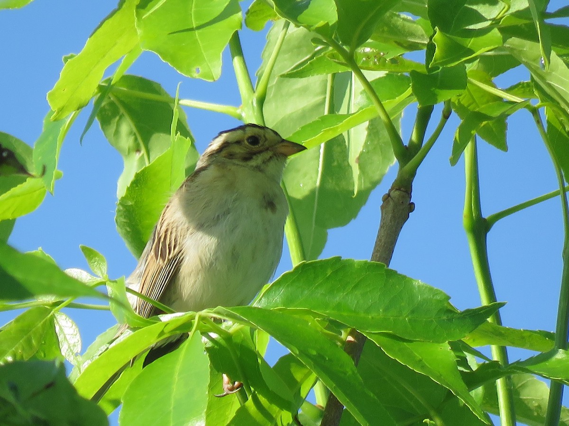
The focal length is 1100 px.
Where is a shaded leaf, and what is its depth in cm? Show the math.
Position in the image: (150, 195)
Edge pixels: (125, 241), (183, 137)
Size in the image = sqrt((183 - 125)**2 + (241 - 137)**2) = 119 px
True size ~ 4.1 cm
Depth = focal length * true size / size in the image = 1100 * 4.1 / 119 = 37.9 cm
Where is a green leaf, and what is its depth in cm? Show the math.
Position in the image: (367, 312)
Edge pixels: (275, 281), (481, 322)
Size in the image = sqrt((481 - 275)**2 + (322 - 281)**2) = 210 px
True size ~ 5.7 cm
Depth = focal length * true size / size in the image = 1100 * 5.7 / 210 = 29.9 cm
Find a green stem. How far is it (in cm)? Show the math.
Position in the image: (181, 102)
Edge pixels: (99, 87), (240, 113)
Size in the image = sqrt((240 - 99)**2 + (113 - 87)**2) = 143 px
True size ~ 5.3 cm
Depth = focal length * true size / size in the image = 1100 * 5.3 / 143 = 40.8 cm
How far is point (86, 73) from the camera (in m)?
0.34
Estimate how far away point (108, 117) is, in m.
0.44
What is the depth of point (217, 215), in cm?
49.1
